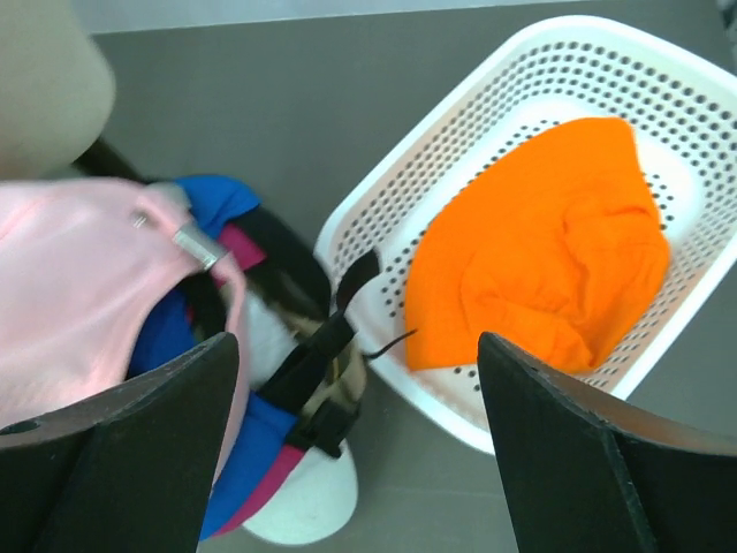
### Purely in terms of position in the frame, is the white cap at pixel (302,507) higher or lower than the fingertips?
Lower

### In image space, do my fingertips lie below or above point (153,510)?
Above

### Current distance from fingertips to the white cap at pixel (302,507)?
21.0 centimeters

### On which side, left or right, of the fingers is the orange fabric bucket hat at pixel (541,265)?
Right

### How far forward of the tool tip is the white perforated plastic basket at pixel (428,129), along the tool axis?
25.6 centimeters

